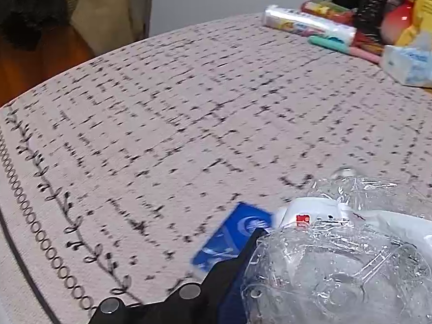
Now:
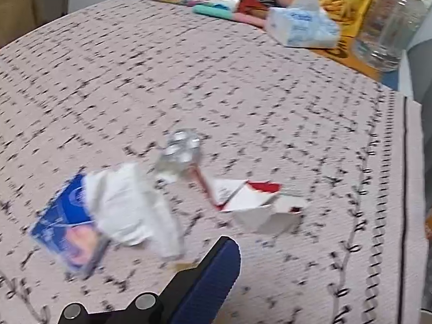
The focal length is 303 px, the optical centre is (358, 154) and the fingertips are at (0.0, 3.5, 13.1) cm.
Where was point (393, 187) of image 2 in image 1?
out of view
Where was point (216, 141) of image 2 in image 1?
[369, 178]
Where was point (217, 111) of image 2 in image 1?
[362, 148]
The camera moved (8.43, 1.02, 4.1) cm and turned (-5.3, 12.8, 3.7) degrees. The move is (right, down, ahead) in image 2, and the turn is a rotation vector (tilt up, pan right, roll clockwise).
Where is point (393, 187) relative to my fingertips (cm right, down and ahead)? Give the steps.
Match in image 1: out of view, so can't triangulate
Estimated depth: about 36.0 cm
Right of the camera = (x - centre x) * depth / focal length = (393 - 358) * 36.0 / 303 = 4.2 cm
Down from the camera = (y - centre y) * depth / focal length = (187 - 154) * 36.0 / 303 = 3.9 cm
From the fingertips = (right, down, depth) - fingertips = (4.2, 3.9, 36.0) - (0.0, 3.5, 13.1) = (4.2, 0.4, 22.9) cm
Is that point where the fingertips would close? no
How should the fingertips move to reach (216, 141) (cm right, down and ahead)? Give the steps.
Match in image 1: (369, 178)
Lens distortion: too large to triangulate
Estimated depth: about 28.6 cm
Right of the camera: about -14.6 cm
Down from the camera: about -1.3 cm
From the fingertips = (right, down, depth) - fingertips = (-14.6, -1.3, 28.6) - (0.0, 3.5, 13.1) = (-14.6, -4.8, 15.5) cm
Is that point where the fingertips would close? no
